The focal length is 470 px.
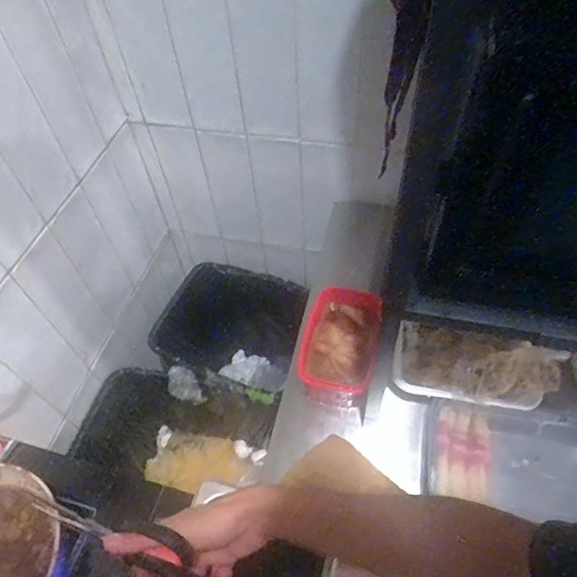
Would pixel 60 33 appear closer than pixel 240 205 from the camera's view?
Yes

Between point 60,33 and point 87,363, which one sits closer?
point 60,33

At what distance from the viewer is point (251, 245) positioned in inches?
45.65

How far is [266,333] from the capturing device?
4.154 ft

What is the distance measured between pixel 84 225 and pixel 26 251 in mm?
144

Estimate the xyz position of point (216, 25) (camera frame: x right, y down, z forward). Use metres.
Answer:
(-0.113, -0.410, 0.739)

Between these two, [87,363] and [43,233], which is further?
[87,363]

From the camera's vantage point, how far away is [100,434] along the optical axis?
0.968 m

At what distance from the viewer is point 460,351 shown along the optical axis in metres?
0.641

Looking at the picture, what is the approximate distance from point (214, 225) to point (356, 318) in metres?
0.542

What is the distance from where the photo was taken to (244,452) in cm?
114.2

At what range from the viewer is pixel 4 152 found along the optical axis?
65.9cm

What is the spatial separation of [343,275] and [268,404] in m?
0.353

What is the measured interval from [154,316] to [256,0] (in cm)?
70.4

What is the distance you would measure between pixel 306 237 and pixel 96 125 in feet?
1.622

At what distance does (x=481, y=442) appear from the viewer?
622mm

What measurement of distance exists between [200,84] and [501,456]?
0.747 metres

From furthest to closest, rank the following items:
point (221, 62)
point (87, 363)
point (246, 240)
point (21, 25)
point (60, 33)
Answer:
1. point (246, 240)
2. point (87, 363)
3. point (221, 62)
4. point (60, 33)
5. point (21, 25)

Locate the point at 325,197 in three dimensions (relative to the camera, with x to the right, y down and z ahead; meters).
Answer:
(0.078, -0.191, 0.991)

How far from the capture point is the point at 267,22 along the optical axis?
0.713 metres

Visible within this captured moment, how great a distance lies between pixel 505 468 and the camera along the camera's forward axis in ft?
1.936

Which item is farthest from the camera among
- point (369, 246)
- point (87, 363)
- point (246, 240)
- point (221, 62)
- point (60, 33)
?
point (246, 240)

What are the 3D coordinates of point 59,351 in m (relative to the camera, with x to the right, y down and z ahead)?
(-0.410, 0.112, 0.847)
